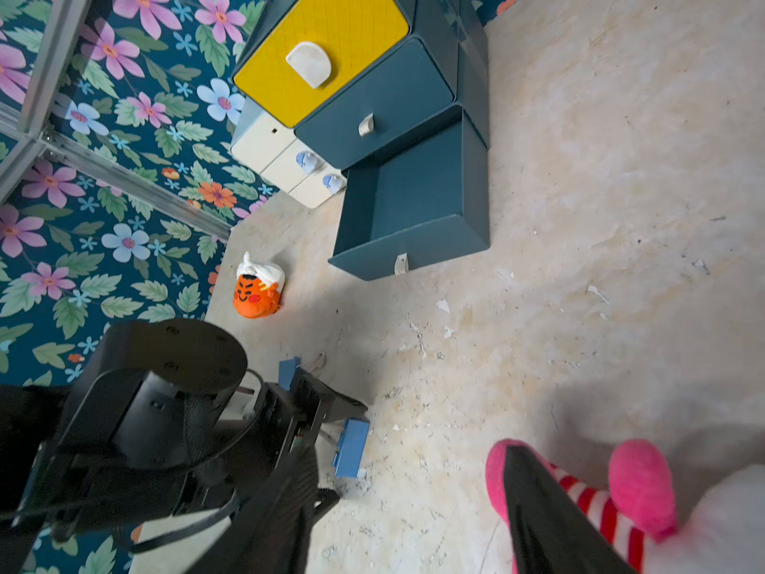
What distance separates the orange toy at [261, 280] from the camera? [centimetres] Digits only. 53.3
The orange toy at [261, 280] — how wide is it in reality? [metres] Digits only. 0.076
